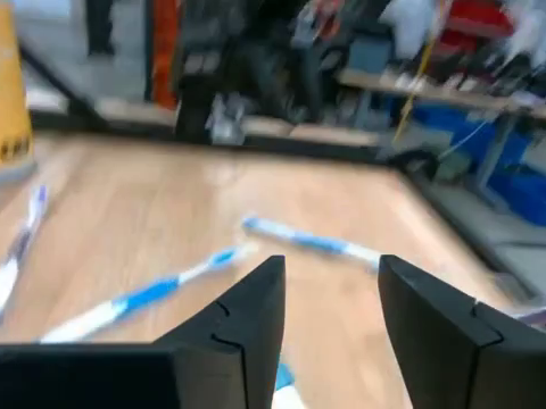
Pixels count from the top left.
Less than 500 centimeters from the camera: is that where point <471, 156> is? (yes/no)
Yes

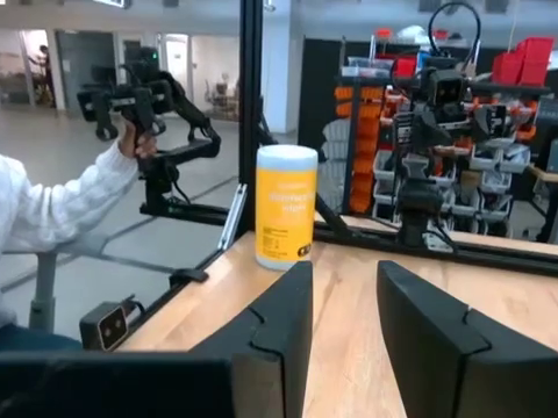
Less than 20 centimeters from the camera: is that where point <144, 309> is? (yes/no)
No

